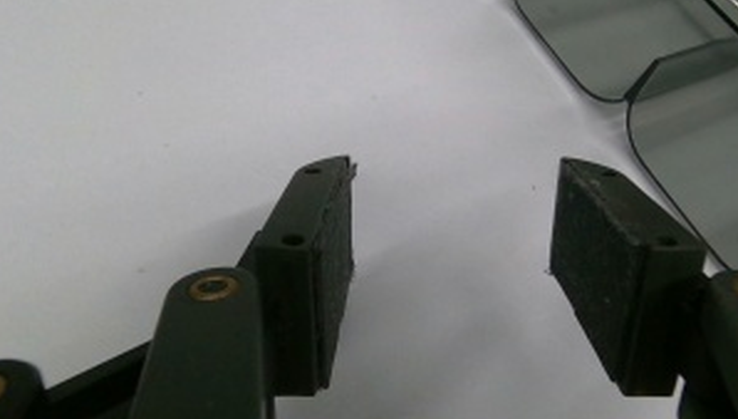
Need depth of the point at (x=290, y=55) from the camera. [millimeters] 148 millimeters.
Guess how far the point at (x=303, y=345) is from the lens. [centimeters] 7.5 centimeters.
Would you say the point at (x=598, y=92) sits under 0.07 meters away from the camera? No.
